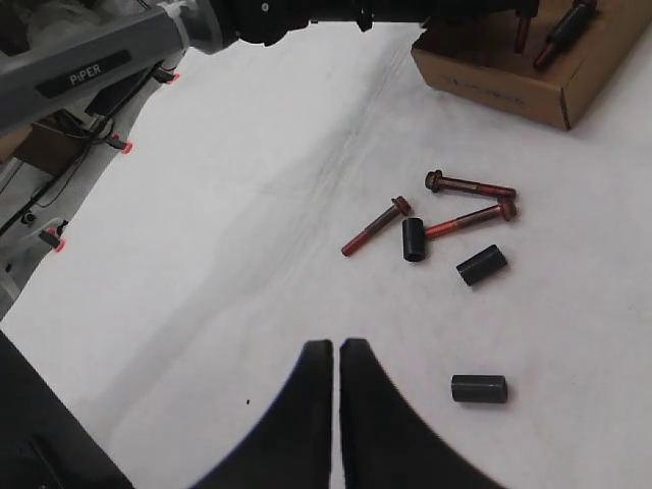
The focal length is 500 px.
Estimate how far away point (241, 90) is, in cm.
64.5
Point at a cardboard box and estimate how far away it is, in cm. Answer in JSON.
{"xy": [455, 65], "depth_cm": 42.0}
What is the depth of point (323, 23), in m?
0.61
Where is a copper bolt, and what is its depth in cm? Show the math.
Pixel: (505, 209)
Edges: (426, 229), (515, 207)
Size in pixels = sqrt((515 - 426)^2 + (229 - 207)^2) = 92 px
Real size ≈ 7.0 cm
Distance from the camera = focal length * real size / size in pixels = 500 * 7.0 / 92 = 38.0 cm
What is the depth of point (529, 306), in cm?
35.3
